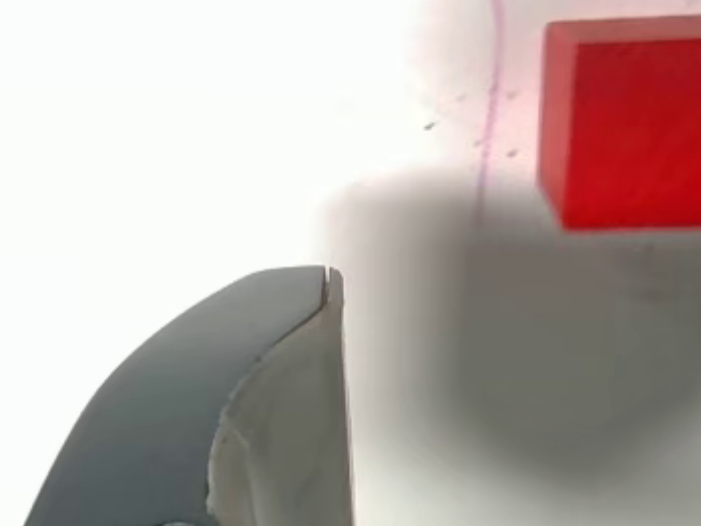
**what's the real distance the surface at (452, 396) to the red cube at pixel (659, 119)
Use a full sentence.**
The vector from the surface at (452, 396) to the red cube at pixel (659, 119) has a length of 10.7 cm.

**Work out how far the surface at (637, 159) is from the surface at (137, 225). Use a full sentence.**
From the surface at (637, 159) to the surface at (137, 225) it is 13.5 cm.

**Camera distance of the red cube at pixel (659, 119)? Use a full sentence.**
The red cube at pixel (659, 119) appears at a camera distance of 16.5 cm.

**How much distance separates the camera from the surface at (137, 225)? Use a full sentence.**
Relative to the camera, the surface at (137, 225) sits at a depth of 22.6 cm.

